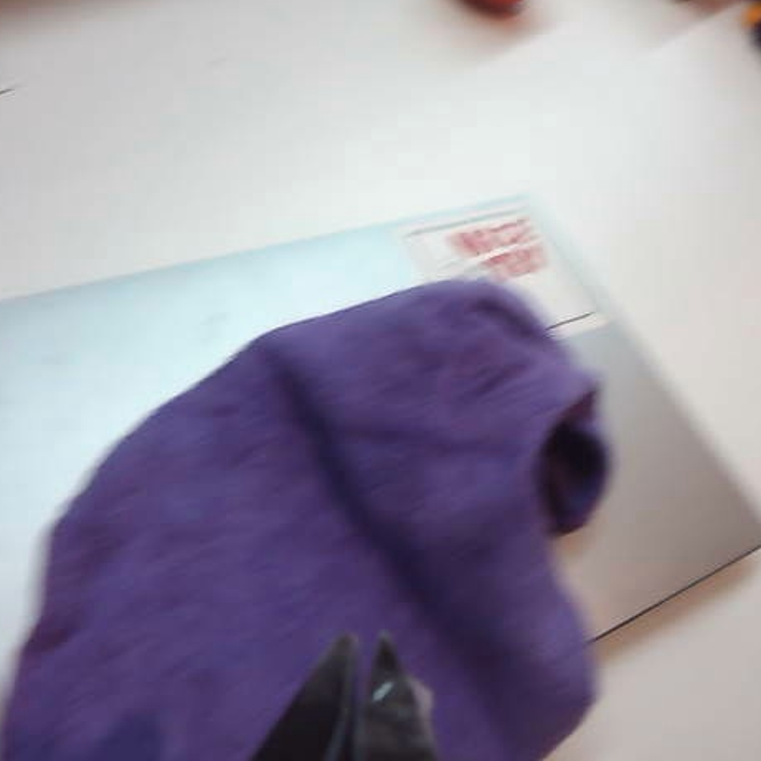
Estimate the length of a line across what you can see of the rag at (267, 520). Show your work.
Physical size ≈ 20.8 cm
Edge pixels: (56, 520), (586, 520)
Size in pixels = 586 - 56 = 530 px
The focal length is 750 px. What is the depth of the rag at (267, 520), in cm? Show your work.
Distance from the camera = focal length * physical size / size in pixels = 750 * 20.8 / 530 = 29.4 cm
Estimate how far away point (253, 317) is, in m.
0.346
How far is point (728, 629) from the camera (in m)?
0.350
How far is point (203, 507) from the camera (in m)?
0.294
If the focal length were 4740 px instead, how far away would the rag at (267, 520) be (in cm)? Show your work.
Distance from the camera = focal length * physical size / size in pixels = 4740 * 20.8 / 530 = 186.0 cm
